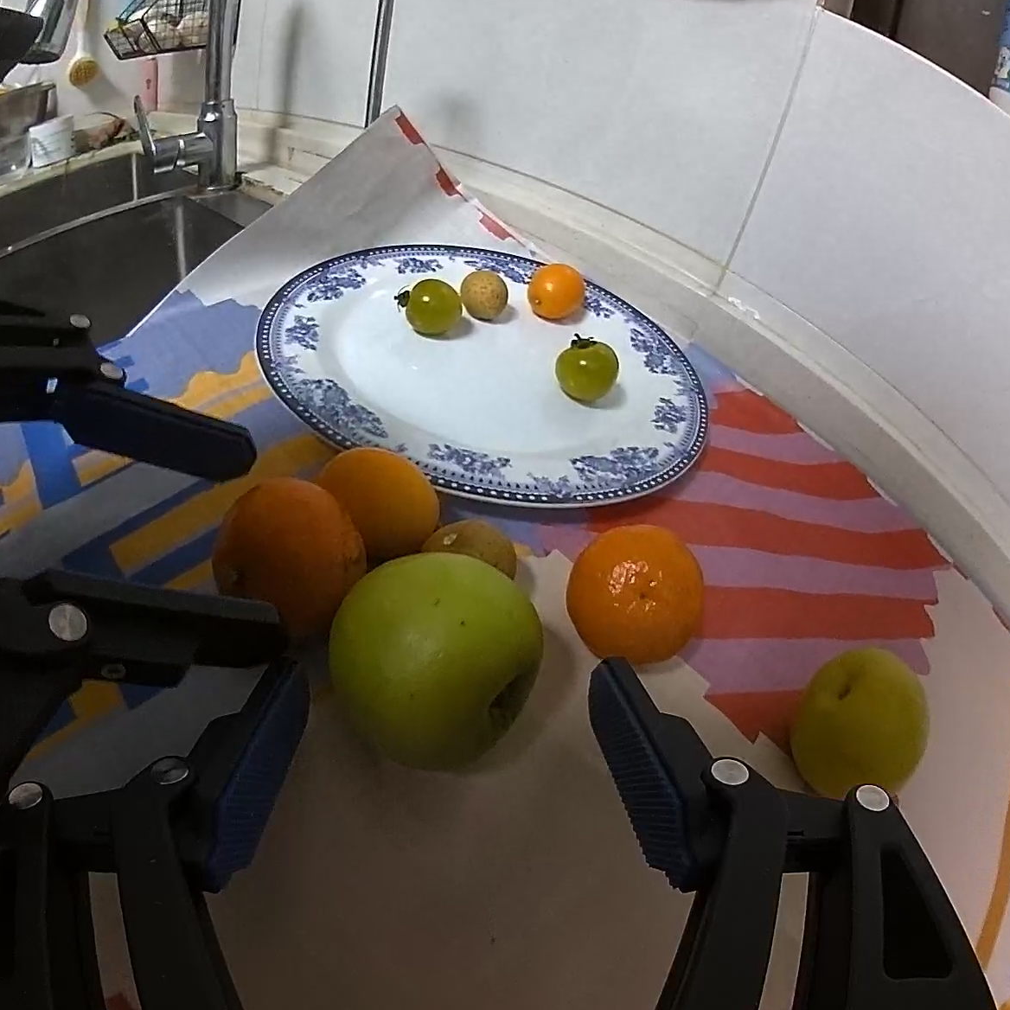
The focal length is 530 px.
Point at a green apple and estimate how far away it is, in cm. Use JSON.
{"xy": [433, 642], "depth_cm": 10.2}
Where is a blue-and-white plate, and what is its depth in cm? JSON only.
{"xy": [472, 403], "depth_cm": 22.2}
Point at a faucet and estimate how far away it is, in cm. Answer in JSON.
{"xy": [207, 150], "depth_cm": 40.7}
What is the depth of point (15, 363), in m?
0.09
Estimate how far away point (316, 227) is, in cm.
29.8
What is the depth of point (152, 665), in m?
0.08
